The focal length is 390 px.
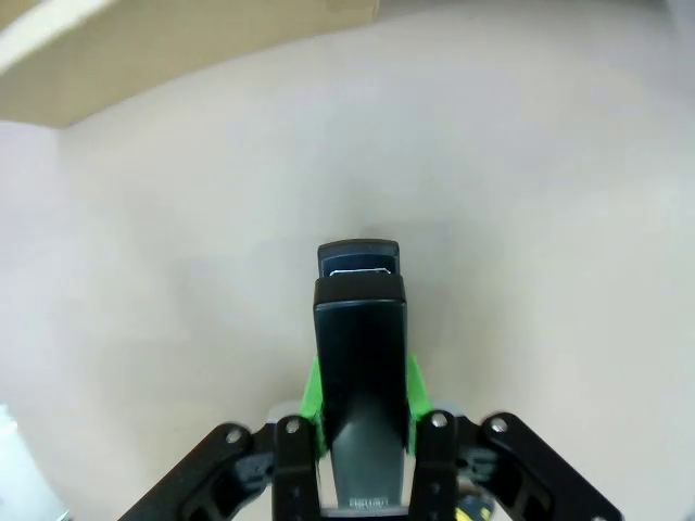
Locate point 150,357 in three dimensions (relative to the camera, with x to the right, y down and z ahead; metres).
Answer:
(-0.114, 0.052, 0.204)

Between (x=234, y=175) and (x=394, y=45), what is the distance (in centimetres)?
10.1

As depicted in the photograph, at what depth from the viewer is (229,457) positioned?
9.1 centimetres

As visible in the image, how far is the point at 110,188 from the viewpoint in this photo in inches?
7.26

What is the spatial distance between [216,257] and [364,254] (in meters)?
0.092

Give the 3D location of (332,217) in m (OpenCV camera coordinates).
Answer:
(-0.007, -0.024, 0.185)

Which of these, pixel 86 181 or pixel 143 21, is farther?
pixel 86 181

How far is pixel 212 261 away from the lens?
0.191 meters

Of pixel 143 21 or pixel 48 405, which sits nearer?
pixel 143 21

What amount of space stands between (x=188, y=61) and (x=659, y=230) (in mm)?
274

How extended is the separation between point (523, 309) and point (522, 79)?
0.120m

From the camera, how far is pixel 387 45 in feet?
0.550

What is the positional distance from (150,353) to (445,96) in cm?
21.0

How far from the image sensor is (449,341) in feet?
0.649

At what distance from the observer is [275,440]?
98mm

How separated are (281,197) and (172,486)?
13.7cm

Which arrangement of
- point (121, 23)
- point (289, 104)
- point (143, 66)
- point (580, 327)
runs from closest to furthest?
1. point (121, 23)
2. point (143, 66)
3. point (289, 104)
4. point (580, 327)

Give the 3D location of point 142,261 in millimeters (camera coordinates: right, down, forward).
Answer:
(-110, -4, 192)

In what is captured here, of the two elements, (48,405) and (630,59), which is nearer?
(630,59)

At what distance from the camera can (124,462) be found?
22.3 cm

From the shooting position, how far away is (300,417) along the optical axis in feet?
0.352

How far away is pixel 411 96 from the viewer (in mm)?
173

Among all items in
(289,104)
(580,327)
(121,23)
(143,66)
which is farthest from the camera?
(580,327)
